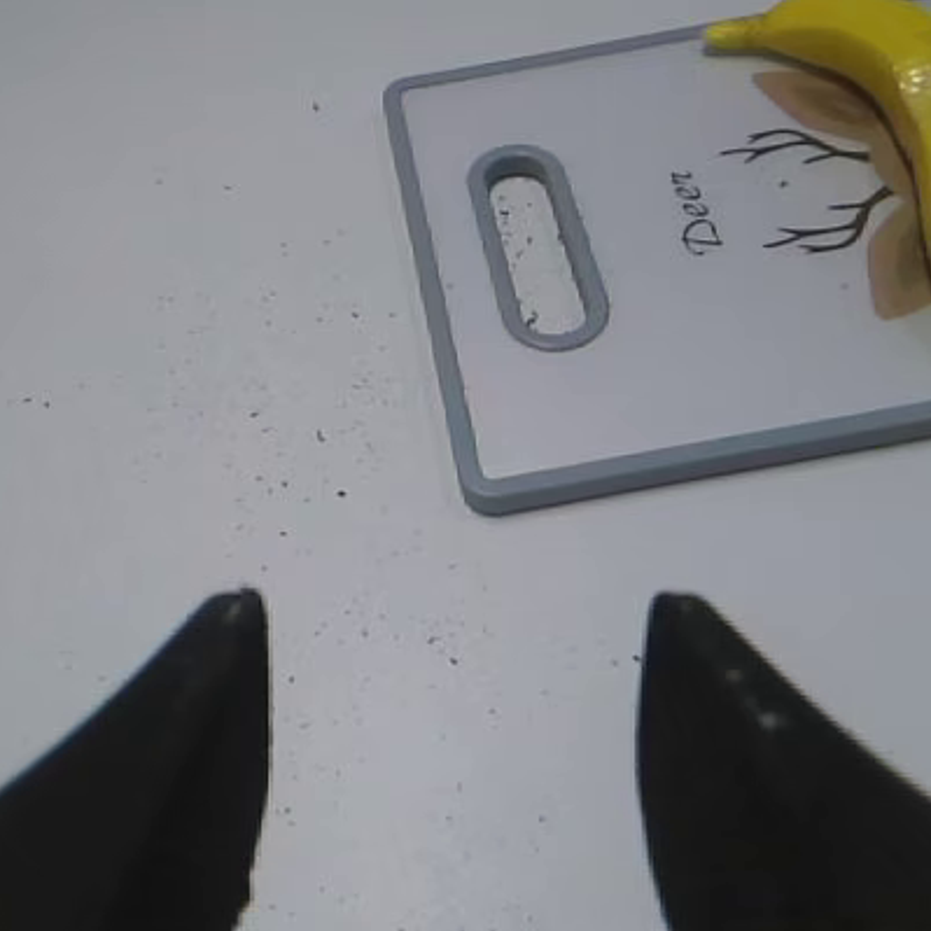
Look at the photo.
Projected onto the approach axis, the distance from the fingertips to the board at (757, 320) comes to 0.300 meters.
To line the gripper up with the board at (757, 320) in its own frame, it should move 0.114 meters right and 0.056 meters down.
